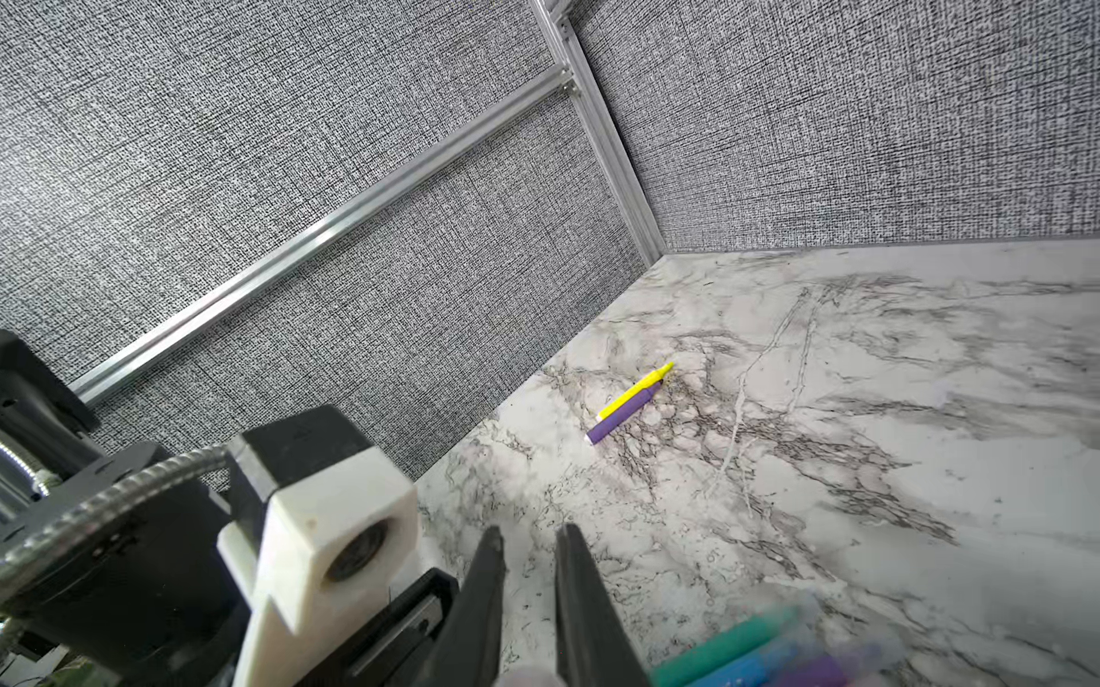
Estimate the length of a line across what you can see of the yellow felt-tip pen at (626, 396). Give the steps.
Actual span: about 12.2 cm
Edge pixels: (597, 417), (674, 363)
Apparent span = sqrt((674 - 597)^2 + (417 - 363)^2) = 94 px
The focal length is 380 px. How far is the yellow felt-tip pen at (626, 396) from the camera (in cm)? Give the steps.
Depth = focal length * actual span / apparent span = 380 * 12.2 / 94 = 49.3 cm
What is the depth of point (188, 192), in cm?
53.4
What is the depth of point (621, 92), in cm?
72.8
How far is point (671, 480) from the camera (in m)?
0.379
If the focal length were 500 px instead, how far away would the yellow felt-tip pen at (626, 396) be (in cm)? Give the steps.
Depth = focal length * actual span / apparent span = 500 * 12.2 / 94 = 64.9 cm
